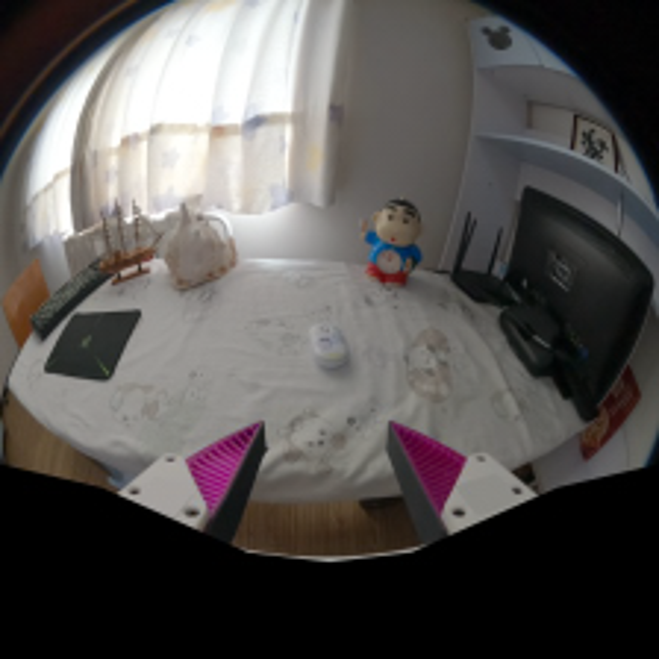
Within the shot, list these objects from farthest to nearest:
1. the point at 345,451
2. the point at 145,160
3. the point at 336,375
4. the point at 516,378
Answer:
1. the point at 145,160
2. the point at 516,378
3. the point at 336,375
4. the point at 345,451

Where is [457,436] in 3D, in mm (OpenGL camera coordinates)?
(189, -161, -324)

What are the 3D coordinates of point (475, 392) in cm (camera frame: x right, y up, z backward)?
(25.8, -11.4, -39.6)

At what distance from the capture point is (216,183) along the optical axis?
68.1cm

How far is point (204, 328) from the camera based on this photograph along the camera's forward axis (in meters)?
0.45

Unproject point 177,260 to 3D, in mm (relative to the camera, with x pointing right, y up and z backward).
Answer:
(-363, 163, -523)

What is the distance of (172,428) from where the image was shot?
0.28 m

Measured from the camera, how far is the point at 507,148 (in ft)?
1.97

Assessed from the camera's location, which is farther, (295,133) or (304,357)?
(295,133)

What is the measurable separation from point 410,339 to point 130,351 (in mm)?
539

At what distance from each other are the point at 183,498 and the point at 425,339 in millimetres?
498

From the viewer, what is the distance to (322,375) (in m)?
0.40

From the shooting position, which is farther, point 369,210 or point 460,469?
point 369,210

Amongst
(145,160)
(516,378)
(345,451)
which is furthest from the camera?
(145,160)

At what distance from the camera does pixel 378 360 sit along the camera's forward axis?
437 millimetres

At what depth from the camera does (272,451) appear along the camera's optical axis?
0.939 ft

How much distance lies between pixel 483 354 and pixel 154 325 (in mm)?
688

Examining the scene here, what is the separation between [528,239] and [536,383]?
0.38 metres

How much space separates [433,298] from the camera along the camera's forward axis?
64.0 cm

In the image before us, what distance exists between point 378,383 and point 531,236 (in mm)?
581

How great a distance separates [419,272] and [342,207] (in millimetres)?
351

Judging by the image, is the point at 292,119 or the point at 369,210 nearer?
the point at 292,119

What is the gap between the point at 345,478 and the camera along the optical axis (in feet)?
0.90
